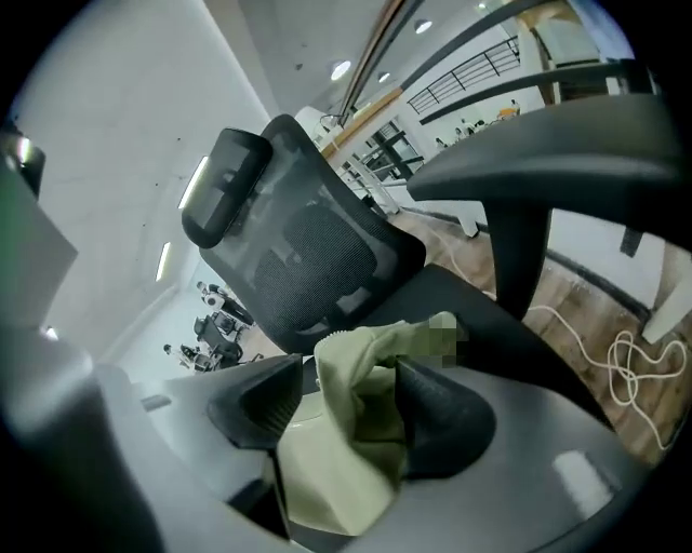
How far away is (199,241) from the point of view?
1.243 feet

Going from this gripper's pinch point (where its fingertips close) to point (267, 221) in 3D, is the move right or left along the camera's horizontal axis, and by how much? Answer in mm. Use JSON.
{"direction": "left", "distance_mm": 190}

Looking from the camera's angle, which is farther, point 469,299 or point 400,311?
point 400,311

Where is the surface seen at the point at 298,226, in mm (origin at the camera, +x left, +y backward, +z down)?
(108, -361, -118)

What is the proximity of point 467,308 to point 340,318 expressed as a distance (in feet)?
0.950

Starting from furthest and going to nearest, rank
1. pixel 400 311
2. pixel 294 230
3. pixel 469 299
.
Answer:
pixel 294 230 > pixel 400 311 > pixel 469 299

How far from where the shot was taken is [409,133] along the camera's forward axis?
45.8 centimetres

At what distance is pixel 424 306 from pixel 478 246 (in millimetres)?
662

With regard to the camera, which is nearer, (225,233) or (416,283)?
(416,283)

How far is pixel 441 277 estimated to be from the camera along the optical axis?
27.8cm

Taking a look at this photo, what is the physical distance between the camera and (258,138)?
0.904 ft

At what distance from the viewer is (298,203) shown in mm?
348

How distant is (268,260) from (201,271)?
5.412m

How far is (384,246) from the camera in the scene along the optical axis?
0.330 meters

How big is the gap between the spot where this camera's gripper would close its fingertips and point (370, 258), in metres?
0.264

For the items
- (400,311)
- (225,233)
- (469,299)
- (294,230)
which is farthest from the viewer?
(225,233)

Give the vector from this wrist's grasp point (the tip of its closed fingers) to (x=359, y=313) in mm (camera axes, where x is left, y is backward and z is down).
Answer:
(-41, -295, 37)

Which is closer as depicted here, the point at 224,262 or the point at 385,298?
the point at 385,298

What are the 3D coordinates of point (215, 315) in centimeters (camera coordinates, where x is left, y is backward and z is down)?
(398.8, -419.6, 118.0)

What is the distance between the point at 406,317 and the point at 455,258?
64.3 cm

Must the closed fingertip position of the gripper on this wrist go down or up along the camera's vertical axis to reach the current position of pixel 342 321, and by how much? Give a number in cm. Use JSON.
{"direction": "down", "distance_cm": 6.0}

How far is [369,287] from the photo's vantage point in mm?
373

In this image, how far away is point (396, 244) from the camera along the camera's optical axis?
325 mm

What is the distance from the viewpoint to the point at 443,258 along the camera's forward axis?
782 millimetres

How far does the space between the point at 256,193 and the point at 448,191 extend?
0.441 meters

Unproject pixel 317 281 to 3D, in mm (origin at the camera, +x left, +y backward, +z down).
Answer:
(67, -382, 9)

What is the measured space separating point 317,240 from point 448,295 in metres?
0.281
